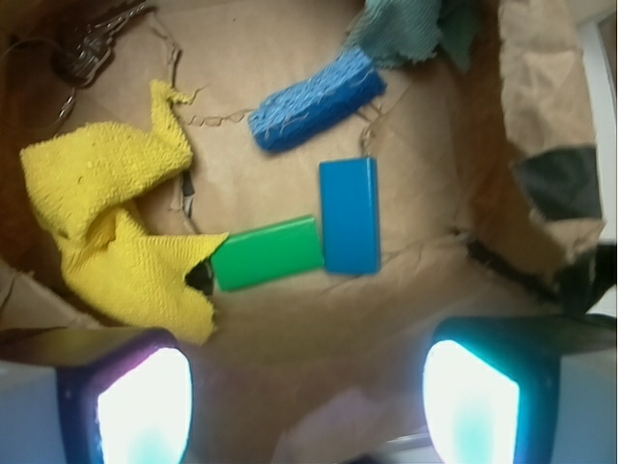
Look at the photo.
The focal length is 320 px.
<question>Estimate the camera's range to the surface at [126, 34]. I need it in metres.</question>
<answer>0.169</answer>
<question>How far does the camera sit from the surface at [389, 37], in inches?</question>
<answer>5.7</answer>
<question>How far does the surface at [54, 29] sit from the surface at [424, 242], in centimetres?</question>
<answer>24.5</answer>
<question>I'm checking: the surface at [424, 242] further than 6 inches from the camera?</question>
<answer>Yes</answer>
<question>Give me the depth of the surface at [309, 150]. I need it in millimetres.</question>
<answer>182</answer>
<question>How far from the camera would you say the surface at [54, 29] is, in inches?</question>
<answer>6.4</answer>
